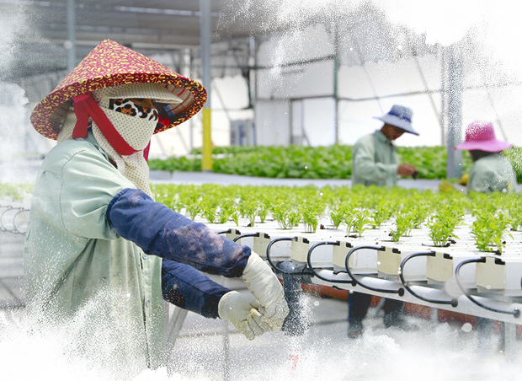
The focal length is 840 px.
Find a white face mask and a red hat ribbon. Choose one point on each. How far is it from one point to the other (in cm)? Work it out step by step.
White face mask: at (128, 126), depth ≈ 213.5 cm
Red hat ribbon: at (100, 120), depth ≈ 210.6 cm
Offset in the image plane ≈ 6.7 cm
Depth offset = 213.5 - 210.6 = 2.9 cm
Distance = √(offset in the image plane² + depth offset²) = √(6.7² + 2.9²) = 7.3 cm
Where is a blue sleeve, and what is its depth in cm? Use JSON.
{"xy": [174, 235], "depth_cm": 186.6}
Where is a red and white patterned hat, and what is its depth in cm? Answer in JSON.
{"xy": [111, 75], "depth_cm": 203.1}
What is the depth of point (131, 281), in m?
2.164
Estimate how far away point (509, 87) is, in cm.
230.4
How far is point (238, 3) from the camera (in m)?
2.655
